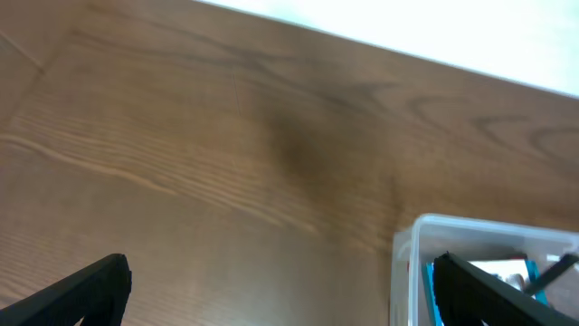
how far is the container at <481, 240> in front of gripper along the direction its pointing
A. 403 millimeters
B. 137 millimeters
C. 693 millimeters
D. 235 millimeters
D
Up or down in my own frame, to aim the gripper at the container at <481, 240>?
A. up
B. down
B
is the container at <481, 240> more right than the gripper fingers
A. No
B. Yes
B
